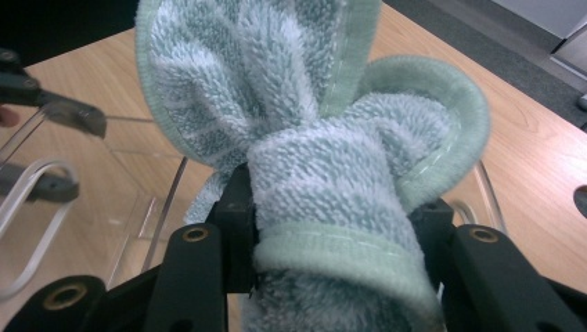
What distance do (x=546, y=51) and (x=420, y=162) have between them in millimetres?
1795

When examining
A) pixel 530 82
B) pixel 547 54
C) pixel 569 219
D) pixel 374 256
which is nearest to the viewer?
pixel 374 256

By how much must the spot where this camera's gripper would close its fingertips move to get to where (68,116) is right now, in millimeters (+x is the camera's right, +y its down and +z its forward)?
(-156, -38, 83)

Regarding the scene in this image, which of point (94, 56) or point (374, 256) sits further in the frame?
point (94, 56)

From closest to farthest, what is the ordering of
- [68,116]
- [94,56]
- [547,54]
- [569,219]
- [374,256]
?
[374,256] → [68,116] → [569,219] → [94,56] → [547,54]

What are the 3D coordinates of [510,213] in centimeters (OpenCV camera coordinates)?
(21.8, 4.8, 29.9)

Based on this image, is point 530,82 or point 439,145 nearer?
point 439,145

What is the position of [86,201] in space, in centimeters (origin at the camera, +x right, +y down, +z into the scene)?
(-20.4, 3.5, 29.5)

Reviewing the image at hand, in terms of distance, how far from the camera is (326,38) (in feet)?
0.236

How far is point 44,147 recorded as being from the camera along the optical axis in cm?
32.6

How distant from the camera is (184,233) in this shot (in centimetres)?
6.9

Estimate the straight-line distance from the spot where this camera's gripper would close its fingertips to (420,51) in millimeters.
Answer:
392

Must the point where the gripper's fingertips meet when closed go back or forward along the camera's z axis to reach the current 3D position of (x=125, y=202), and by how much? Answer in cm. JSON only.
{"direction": "forward", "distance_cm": 18.3}

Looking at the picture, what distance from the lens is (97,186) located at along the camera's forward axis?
0.304 m

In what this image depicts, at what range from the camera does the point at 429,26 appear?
4.768 feet

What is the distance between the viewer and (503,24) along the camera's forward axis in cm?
146.1

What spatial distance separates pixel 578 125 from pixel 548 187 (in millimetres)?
1201

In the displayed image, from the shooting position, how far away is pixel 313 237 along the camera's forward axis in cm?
6.3

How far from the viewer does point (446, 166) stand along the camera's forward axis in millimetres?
76

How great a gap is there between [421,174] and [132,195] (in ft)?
0.974

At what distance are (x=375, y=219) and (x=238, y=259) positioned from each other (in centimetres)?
3.4

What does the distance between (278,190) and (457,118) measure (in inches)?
2.03

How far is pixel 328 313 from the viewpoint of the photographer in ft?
0.208

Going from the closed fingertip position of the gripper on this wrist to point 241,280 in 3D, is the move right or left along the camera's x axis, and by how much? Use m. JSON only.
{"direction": "left", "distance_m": 0.022}

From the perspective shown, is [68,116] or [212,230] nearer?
[212,230]

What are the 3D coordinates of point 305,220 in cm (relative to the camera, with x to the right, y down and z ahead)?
(0.3, 1.2, 6.6)

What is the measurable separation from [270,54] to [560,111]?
5.133 feet
